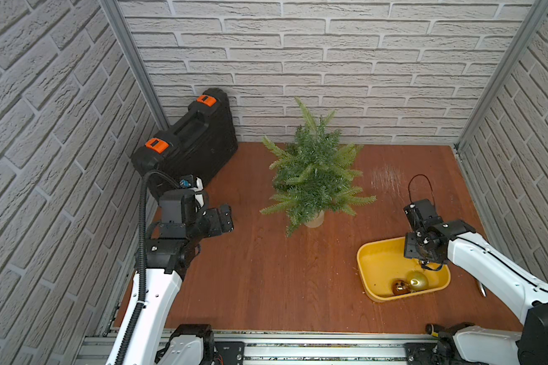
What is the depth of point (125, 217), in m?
0.951
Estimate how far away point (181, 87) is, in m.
1.068
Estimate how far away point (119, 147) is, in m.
0.909
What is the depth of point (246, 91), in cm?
108.7
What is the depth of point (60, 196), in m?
0.689
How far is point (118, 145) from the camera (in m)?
0.904
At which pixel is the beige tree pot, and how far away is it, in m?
(319, 220), 0.970 m
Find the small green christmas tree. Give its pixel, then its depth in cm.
(310, 178), 82.8 cm
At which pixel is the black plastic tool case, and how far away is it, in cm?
(197, 143), 93.5 cm
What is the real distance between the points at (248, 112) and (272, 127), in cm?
11.3
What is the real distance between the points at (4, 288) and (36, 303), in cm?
9.0
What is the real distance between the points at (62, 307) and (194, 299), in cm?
29.7
